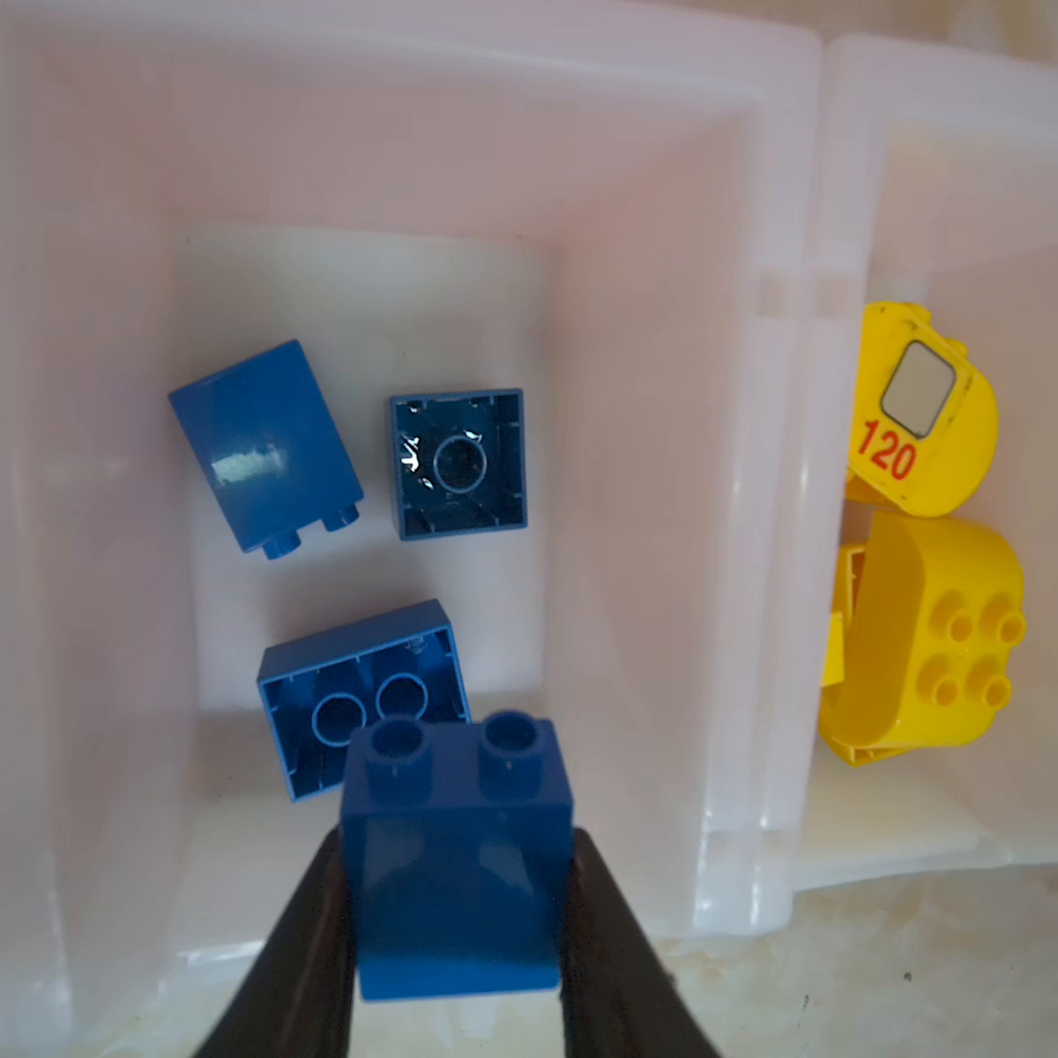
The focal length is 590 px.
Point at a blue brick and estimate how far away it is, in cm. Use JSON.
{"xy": [458, 799], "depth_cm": 8.0}
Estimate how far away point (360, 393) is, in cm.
15.7
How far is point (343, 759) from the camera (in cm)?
14.8
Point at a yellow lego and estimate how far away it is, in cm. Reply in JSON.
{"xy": [922, 443], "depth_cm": 15.4}
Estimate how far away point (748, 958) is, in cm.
21.6
